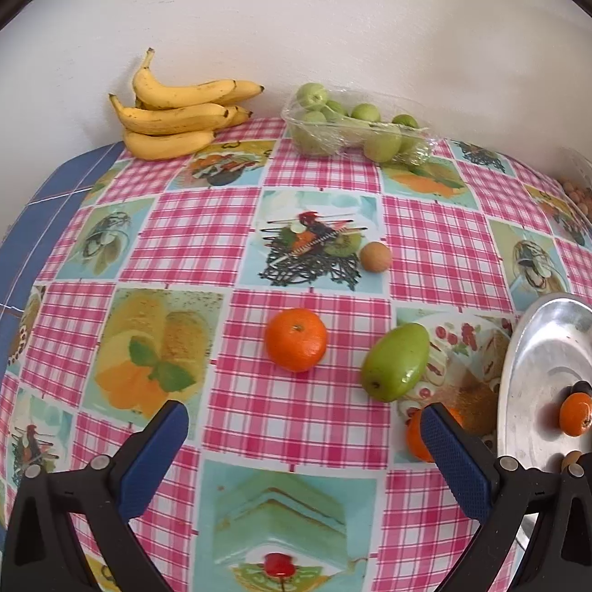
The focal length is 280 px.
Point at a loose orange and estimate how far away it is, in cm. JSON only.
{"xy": [295, 339], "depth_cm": 16.4}
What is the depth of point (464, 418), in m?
0.17
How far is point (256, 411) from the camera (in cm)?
17.7
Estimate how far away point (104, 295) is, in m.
0.22
